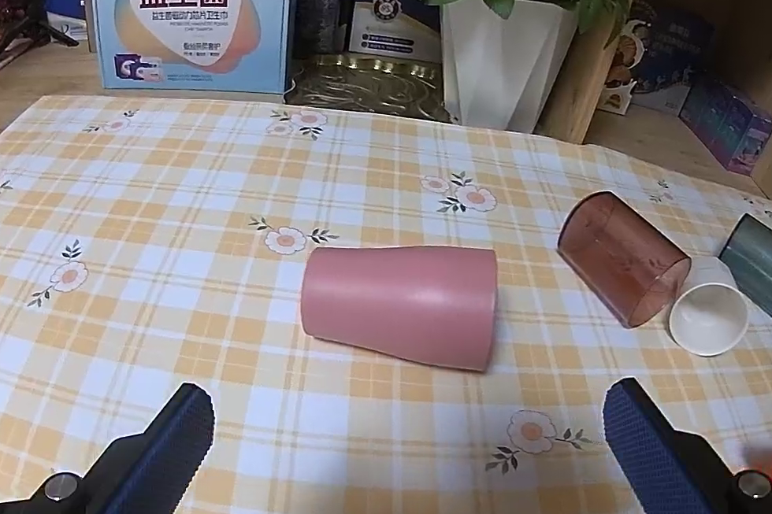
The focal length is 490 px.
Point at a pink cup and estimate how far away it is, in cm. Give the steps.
Location: (424, 303)
Endpoints: (300, 296), (494, 311)
Size in pixels = √((494 − 300)² + (311 − 296)²) = 195 px
Real size ≈ 10.5 cm
Distance from the camera = focal length × real size / size in pixels = 490 × 10.5 / 195 = 26.4 cm
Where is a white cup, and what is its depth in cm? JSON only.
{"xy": [708, 320], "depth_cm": 32.6}
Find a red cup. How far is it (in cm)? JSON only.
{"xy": [625, 260], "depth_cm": 32.3}
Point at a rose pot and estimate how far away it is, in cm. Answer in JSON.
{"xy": [502, 68], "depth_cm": 50.3}
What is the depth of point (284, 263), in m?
0.336
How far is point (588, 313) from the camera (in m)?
0.347
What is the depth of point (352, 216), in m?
0.388
